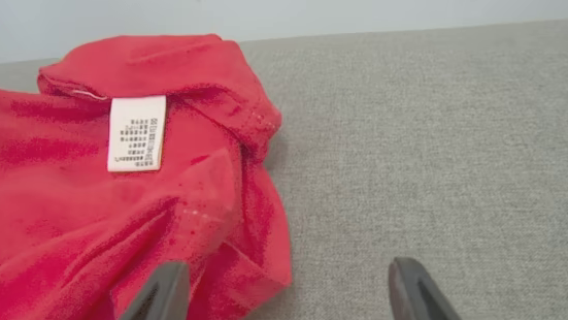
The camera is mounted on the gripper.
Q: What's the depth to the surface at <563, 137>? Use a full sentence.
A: The range from the camera to the surface at <563, 137> is 23.4 cm.
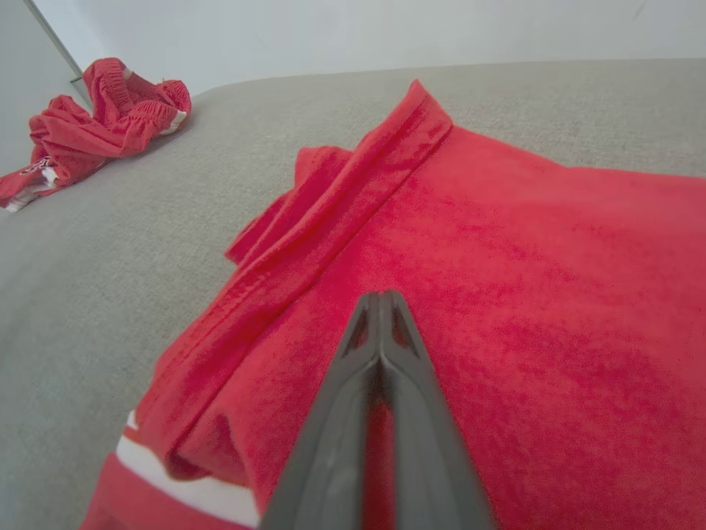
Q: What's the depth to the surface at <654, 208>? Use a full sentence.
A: The range from the camera to the surface at <654, 208> is 12.4 cm.
